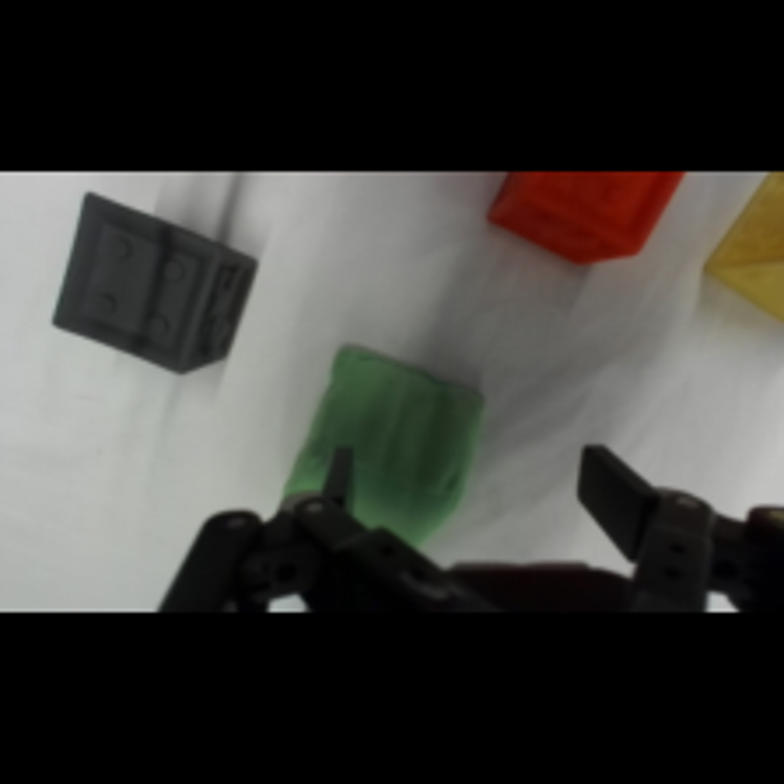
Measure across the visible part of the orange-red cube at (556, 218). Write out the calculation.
Real size ≈ 7.2 cm
Edge pixels: (488, 218), (656, 218)
Size in the image = 656 - 488 = 168 px
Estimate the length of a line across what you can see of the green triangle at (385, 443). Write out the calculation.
Real size ≈ 7.5 cm
Edge pixels: (316, 417), (463, 474)
Size in the image = √((463 - 316)² + (474 - 417)²) = 158 px
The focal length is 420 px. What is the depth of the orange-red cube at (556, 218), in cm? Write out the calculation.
Distance from the camera = focal length · real size / size in the image = 420 · 7.2 / 168 = 18.0 cm
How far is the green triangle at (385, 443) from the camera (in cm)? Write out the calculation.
Distance from the camera = focal length · real size / size in the image = 420 · 7.5 / 158 = 19.9 cm
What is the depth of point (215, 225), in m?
0.212
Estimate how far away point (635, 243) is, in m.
0.167
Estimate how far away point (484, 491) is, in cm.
24.4
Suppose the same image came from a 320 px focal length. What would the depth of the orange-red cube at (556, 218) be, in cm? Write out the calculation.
Distance from the camera = focal length · real size / size in the image = 320 · 7.2 / 168 = 13.7 cm
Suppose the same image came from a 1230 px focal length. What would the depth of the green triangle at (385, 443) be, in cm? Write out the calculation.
Distance from the camera = focal length · real size / size in the image = 1230 · 7.5 / 158 = 58.4 cm
